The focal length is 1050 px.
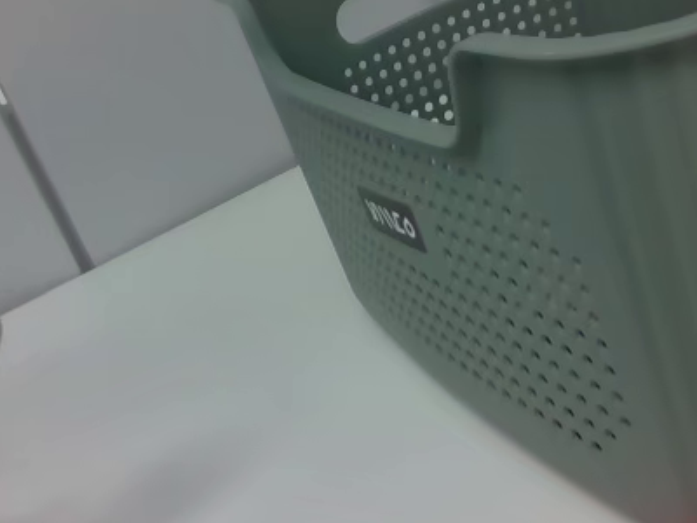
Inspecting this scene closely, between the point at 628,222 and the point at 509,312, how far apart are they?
0.100m

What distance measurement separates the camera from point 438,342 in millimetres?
484

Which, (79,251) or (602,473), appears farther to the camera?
(79,251)

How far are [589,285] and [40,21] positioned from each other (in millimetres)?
562

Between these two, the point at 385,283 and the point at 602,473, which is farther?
the point at 385,283

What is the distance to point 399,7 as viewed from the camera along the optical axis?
89.2cm

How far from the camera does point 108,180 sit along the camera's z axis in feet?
2.714

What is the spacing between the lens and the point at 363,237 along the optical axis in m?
0.517

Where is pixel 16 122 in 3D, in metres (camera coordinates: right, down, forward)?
(-0.250, -0.104, 0.785)

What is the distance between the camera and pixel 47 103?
31.05 inches

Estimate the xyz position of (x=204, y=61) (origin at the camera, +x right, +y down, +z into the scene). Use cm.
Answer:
(-11.4, -15.9, 82.8)

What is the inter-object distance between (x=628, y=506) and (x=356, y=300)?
268 millimetres

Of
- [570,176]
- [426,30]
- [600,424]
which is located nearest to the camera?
[570,176]

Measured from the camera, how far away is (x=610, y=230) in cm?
30.5

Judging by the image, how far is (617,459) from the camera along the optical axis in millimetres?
379

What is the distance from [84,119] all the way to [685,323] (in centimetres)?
59.3

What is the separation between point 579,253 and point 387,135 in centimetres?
9.8

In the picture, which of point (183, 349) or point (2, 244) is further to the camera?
point (2, 244)

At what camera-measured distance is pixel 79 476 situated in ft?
1.876

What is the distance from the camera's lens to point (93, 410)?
0.632m

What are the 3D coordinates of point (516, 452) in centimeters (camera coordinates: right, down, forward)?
(7.2, 8.2, 46.5)

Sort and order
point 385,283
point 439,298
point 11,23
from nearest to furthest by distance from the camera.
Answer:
point 439,298 → point 385,283 → point 11,23

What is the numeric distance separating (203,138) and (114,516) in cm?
39.2
